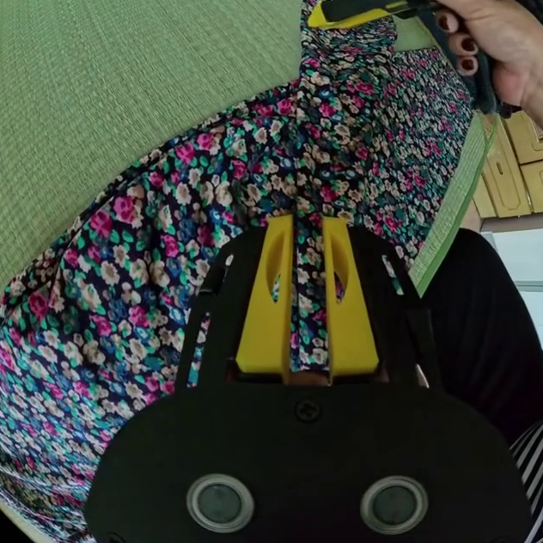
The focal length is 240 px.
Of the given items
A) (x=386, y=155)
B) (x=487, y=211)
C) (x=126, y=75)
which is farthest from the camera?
(x=487, y=211)

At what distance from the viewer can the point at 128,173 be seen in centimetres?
18.6

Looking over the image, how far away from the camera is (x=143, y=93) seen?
0.18 metres

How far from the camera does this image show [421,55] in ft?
0.96

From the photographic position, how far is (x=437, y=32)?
0.986ft

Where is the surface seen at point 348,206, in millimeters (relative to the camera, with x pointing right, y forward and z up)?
(80, 240, 68)

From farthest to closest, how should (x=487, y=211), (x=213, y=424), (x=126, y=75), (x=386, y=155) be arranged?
(x=487, y=211) → (x=386, y=155) → (x=126, y=75) → (x=213, y=424)

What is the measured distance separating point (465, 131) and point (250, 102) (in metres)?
0.45

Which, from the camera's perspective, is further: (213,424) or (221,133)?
(221,133)

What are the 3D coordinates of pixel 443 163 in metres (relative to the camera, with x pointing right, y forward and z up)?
(0.280, 0.304, 0.170)

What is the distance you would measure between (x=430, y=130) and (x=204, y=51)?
14.04 inches

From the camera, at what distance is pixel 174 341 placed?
0.664 ft

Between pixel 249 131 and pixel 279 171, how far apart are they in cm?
4.9

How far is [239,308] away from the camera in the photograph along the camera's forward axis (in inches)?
3.24

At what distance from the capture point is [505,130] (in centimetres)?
68.9

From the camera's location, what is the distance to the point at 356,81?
0.734ft

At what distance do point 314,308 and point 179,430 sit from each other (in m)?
0.19

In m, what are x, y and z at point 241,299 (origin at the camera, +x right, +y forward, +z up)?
(-0.010, 0.085, -0.010)

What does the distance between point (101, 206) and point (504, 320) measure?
0.57 metres

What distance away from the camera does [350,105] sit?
22.7cm

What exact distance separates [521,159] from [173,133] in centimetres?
153.6

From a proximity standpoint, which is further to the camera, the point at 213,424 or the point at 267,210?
the point at 267,210
